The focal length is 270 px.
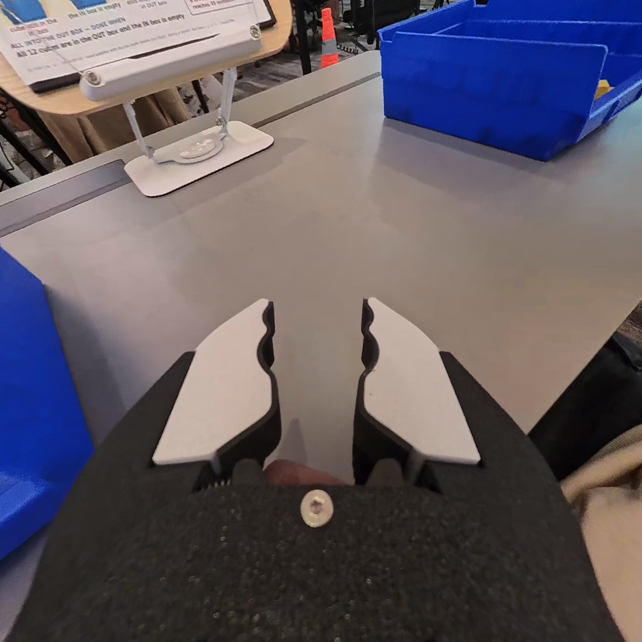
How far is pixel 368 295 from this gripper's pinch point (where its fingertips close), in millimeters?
106

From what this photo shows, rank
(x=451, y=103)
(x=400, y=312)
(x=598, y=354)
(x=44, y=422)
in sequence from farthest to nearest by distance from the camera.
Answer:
(x=451, y=103), (x=598, y=354), (x=400, y=312), (x=44, y=422)

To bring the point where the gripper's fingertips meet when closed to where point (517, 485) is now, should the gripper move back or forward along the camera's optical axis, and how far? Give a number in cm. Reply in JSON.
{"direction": "back", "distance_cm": 8.7}

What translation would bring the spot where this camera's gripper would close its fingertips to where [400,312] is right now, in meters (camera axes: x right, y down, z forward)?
(0.067, 0.003, 0.080)

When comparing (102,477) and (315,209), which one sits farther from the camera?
(315,209)

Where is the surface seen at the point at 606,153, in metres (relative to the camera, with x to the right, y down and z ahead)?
(0.334, -0.196, 0.316)

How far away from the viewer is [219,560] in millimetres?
43

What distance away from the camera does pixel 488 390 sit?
179 mm

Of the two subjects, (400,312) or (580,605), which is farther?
(400,312)

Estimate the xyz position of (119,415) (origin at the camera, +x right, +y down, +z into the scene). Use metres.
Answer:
(-0.151, 0.071, 0.202)

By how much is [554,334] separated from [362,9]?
326.4cm

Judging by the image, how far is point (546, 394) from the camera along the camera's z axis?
17.3 cm

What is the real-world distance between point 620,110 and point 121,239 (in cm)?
60.7

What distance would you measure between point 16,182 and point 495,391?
9.453 ft

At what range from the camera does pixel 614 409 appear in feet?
0.93

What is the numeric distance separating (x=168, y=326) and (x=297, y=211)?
19.4 centimetres

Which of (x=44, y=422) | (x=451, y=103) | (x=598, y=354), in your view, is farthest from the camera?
(x=451, y=103)

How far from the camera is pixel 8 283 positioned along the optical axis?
0.751 feet

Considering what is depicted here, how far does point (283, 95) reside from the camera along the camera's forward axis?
1.916 feet

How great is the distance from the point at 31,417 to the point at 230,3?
0.46 meters

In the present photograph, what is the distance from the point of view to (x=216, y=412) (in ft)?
0.23

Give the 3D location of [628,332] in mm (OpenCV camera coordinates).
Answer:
(1076, 40, 941)

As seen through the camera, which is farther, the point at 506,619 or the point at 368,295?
the point at 368,295

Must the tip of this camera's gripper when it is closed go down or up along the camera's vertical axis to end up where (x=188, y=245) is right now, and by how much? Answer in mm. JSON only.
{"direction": "up", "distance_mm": 78}

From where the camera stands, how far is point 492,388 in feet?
0.59

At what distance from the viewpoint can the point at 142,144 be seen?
40.3 centimetres

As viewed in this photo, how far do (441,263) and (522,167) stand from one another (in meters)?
0.20
